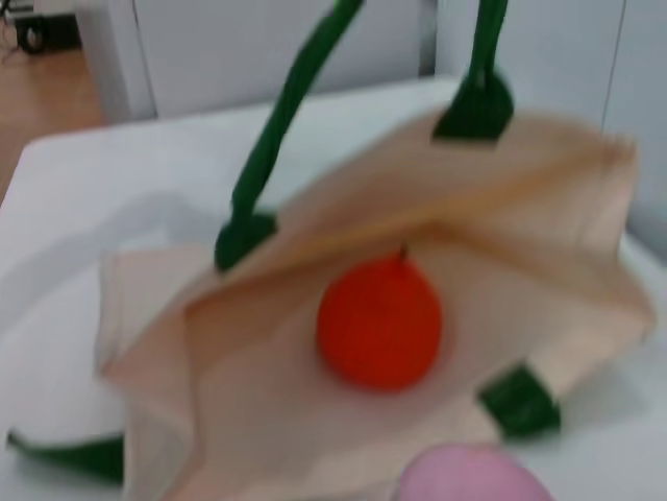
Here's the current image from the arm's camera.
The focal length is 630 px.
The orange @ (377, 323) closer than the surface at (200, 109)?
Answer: Yes
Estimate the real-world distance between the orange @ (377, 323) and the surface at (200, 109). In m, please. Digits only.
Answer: 0.553
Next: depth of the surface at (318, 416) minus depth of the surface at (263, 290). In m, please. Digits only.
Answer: -0.095
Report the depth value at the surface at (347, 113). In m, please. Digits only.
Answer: 0.868
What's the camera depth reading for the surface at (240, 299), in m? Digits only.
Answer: 0.496
